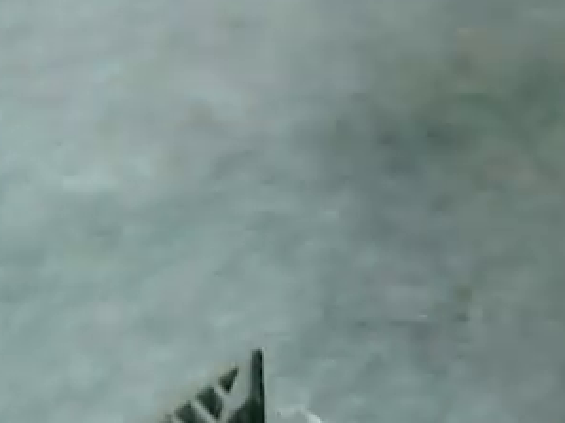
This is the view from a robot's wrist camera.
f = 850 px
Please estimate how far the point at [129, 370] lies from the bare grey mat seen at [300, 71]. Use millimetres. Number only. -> 88
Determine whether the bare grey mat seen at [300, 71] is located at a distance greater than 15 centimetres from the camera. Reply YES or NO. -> YES
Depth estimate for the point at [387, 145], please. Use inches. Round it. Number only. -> 8
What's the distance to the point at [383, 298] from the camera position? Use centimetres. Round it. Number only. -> 21
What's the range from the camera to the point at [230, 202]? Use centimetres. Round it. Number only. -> 22
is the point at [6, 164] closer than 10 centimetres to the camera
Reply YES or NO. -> NO
